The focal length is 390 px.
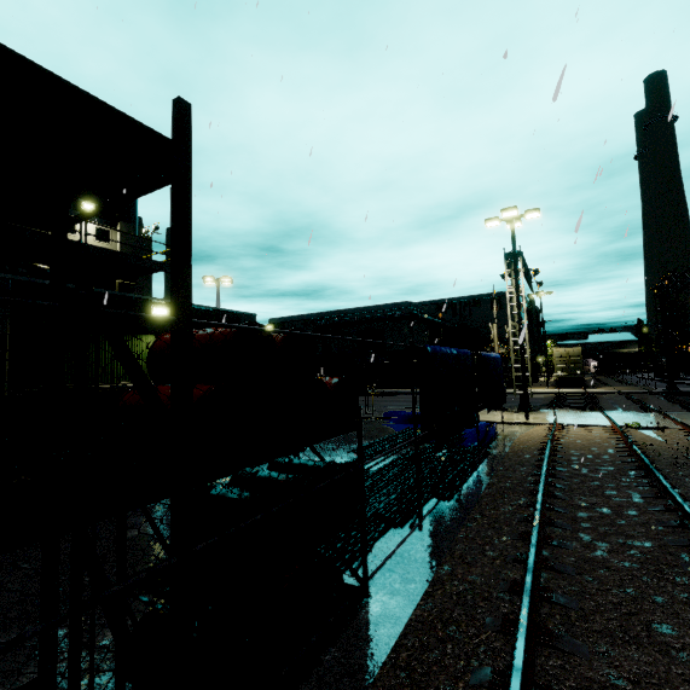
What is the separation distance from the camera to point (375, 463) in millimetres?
11230

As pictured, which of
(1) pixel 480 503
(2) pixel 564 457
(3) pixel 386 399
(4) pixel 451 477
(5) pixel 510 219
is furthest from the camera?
(3) pixel 386 399

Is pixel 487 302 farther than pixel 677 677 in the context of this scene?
Yes

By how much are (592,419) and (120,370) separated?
19162mm

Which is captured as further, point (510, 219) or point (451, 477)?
point (510, 219)

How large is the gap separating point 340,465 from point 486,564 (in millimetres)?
2523

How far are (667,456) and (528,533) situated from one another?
7875 millimetres

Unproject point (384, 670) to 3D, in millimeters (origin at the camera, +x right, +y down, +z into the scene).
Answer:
(351, 2949, 3587)

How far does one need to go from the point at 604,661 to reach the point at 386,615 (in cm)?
205

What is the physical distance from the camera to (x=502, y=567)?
5.13 metres

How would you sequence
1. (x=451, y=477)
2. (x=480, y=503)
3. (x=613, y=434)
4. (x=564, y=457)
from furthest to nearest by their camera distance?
1. (x=613, y=434)
2. (x=564, y=457)
3. (x=451, y=477)
4. (x=480, y=503)

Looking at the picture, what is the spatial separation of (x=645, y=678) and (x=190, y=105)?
229 inches

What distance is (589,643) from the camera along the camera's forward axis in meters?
3.75

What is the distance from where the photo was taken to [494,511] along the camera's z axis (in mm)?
7217

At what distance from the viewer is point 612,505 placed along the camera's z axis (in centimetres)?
726

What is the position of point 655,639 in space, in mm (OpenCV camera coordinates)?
(2897, 2760, 3795)

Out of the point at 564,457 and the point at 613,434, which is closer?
the point at 564,457

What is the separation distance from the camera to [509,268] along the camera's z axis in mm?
22828

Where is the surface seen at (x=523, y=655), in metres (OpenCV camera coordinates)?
(1.46, 2.55, 3.29)

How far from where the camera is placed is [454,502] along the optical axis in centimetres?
809

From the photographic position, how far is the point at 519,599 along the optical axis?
14.5ft

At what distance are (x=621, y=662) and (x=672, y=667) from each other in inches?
15.2

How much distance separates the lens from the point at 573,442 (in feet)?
42.6
